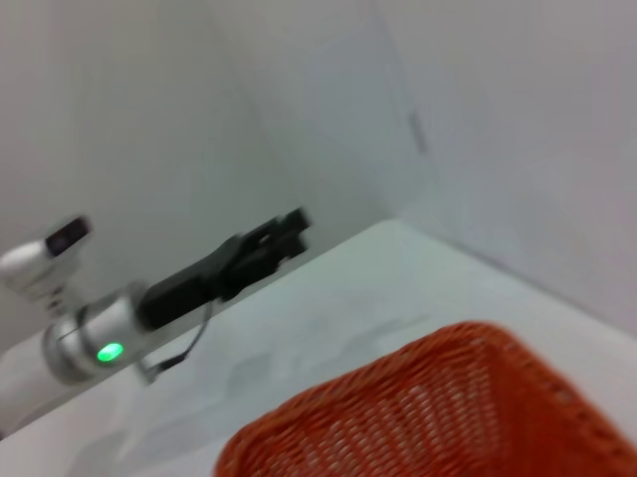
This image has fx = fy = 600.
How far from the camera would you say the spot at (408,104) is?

0.603 meters

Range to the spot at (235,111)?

0.833 meters

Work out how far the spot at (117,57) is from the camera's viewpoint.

0.762 meters

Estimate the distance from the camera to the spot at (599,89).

0.359 meters

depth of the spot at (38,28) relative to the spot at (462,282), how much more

0.121 meters

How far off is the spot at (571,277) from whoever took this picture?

0.478 meters

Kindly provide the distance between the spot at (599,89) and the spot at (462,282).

0.274 meters

